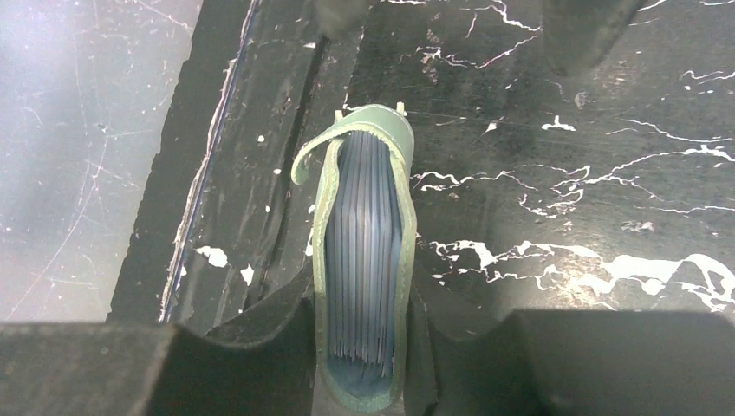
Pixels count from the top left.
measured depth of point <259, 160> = 27.1 cm.
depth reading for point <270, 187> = 26.4 cm.
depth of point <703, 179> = 17.7 cm.
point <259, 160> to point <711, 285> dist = 26.5 cm.
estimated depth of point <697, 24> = 18.9 cm.
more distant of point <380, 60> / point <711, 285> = Point <380, 60>.
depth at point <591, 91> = 20.1 cm.
